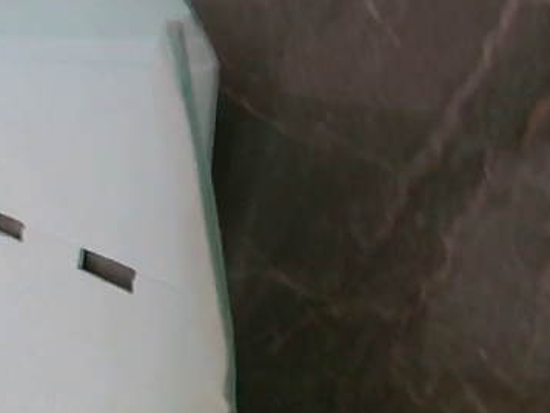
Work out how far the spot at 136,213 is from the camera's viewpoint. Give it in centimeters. 12.1 cm, roughly.
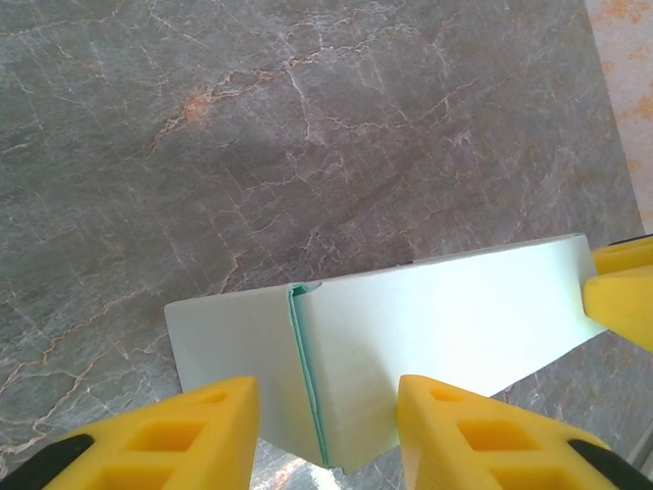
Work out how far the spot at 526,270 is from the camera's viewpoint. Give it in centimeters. 14.0 cm, roughly.
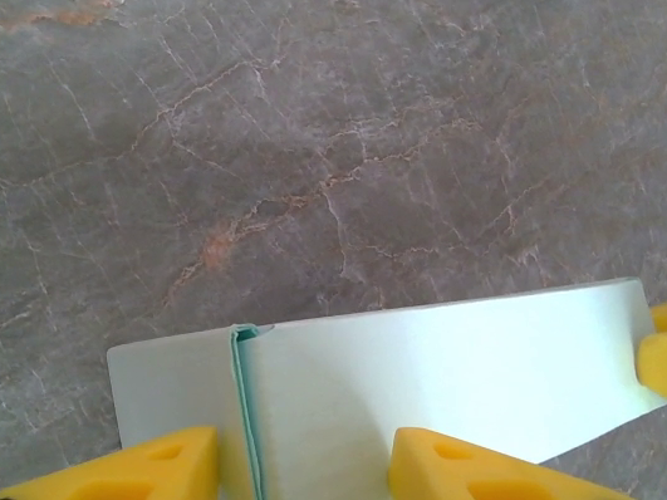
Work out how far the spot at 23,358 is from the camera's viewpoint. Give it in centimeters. 14.7 cm, roughly.
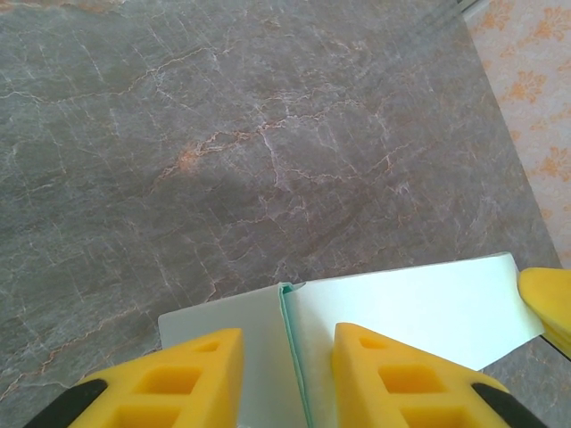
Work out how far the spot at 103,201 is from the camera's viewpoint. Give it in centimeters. 16.9 cm, roughly.
